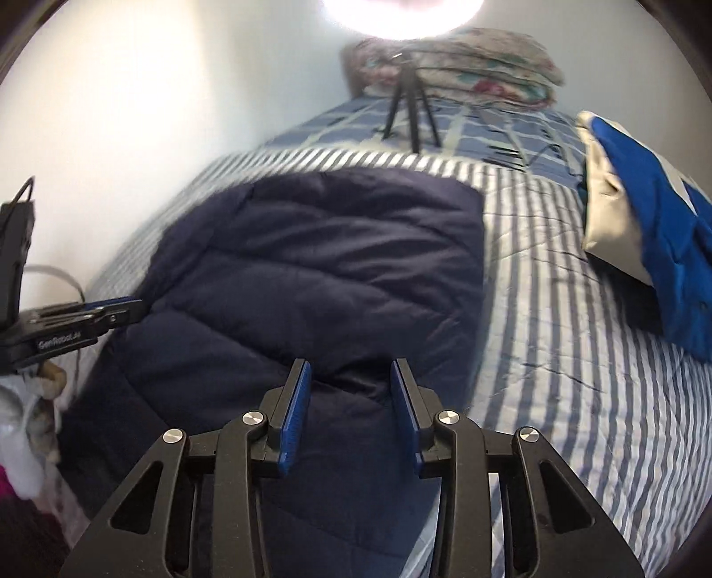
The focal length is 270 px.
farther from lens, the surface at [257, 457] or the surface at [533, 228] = surface at [533, 228]
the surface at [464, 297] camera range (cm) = 15.5
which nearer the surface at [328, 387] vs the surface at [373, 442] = surface at [373, 442]
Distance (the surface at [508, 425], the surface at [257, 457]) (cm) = 14.5
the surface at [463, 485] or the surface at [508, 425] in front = surface at [463, 485]
